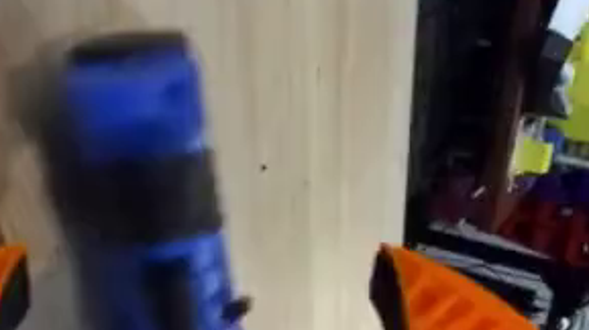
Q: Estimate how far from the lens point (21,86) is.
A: About 19.2 cm.
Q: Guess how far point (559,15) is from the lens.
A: About 121.9 cm.
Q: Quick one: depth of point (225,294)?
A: About 22.2 cm.
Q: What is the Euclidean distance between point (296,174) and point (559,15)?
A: About 97.2 cm.
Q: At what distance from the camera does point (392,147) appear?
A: About 46.9 cm.
